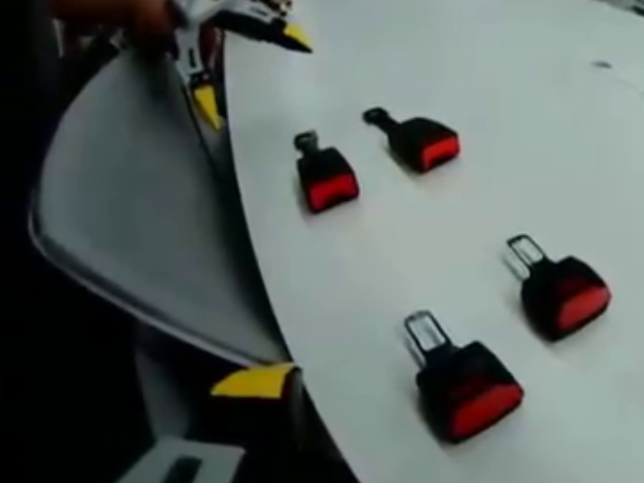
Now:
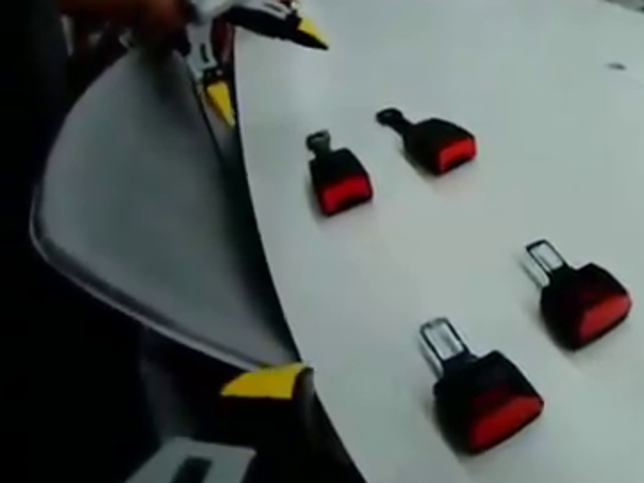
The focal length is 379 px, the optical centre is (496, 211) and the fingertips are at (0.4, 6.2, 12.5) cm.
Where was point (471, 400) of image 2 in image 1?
[452, 390]
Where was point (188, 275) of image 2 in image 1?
[181, 271]
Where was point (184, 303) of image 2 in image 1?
[178, 299]
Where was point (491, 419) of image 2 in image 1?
[471, 408]
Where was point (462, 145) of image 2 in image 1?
[446, 143]
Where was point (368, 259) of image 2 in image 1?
[354, 255]
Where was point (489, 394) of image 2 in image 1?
[469, 383]
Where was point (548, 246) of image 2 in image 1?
[529, 240]
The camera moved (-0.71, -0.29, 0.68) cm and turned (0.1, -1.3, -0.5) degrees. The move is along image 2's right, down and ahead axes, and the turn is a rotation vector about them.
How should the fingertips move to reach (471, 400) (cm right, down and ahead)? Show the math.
Match in image 1: (452, 390)
Lens distortion: too large to triangulate
Depth by eye ~ 18.1 cm
Right of the camera ~ -1.3 cm
Down from the camera ~ 10.0 cm
From the fingertips = (right, down, depth) - fingertips = (-1.3, 10.0, 18.1) - (0.4, 6.2, 12.5) = (-1.7, 3.8, 5.6) cm
Is that point where the fingertips would close? no
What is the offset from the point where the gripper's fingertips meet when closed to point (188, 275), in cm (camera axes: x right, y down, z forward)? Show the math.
Match in image 1: (181, 271)
Lens distortion: too large to triangulate
Depth by eye ~ 17.4 cm
Right of the camera ~ -19.0 cm
Down from the camera ~ 4.0 cm
From the fingertips = (right, down, depth) - fingertips = (-19.0, 4.0, 17.4) - (0.4, 6.2, 12.5) = (-19.4, -2.2, 4.9) cm
Is that point where the fingertips would close? no
